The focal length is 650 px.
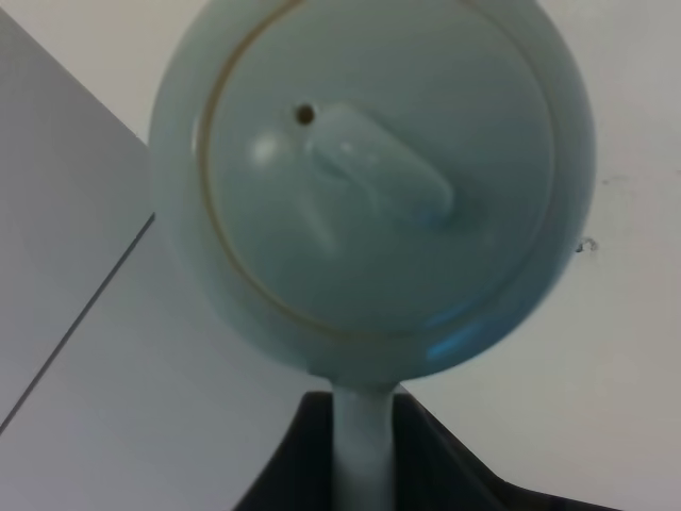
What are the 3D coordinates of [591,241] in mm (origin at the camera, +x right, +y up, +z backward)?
(105, 5, -270)

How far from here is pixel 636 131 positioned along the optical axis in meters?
0.223

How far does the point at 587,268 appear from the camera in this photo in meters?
0.282

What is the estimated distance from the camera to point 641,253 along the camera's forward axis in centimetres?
26.7

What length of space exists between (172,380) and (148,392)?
0.073 ft

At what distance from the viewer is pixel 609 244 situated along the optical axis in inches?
10.58

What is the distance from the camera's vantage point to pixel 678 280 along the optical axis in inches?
10.74

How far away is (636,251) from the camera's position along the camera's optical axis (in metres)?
0.268

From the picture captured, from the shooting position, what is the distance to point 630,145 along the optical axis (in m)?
0.228

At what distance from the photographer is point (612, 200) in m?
0.252

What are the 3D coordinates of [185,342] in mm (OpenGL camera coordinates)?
(-121, -70, -514)

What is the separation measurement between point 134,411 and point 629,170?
427 millimetres

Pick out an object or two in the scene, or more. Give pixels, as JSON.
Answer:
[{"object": "blue porcelain teapot", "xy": [372, 181]}]
